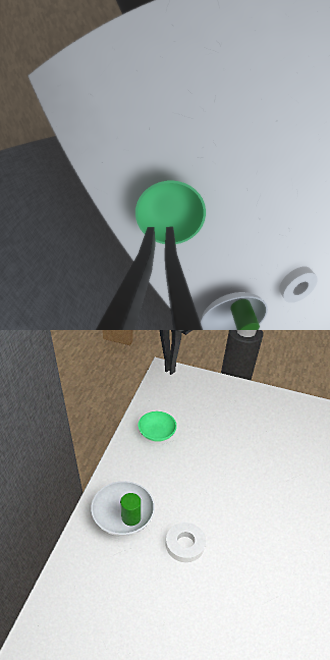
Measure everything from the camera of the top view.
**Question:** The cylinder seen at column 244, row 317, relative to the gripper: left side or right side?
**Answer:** With respect to the fingers, the cylinder seen at column 244, row 317 is located on the right.

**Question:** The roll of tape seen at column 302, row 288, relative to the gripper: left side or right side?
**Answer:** With respect to the fingers, the roll of tape seen at column 302, row 288 is located on the right.

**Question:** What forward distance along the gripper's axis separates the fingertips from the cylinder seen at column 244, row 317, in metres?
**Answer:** Depth-wise, along the approach, the cylinder seen at column 244, row 317 lies in front of the fingers by 0.089 metres.

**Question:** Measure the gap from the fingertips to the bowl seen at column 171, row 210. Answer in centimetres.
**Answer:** Measured at the fingertips, my distance to the bowl seen at column 171, row 210 is 14.1 centimetres.

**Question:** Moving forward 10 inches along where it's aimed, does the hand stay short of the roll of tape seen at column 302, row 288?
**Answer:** no

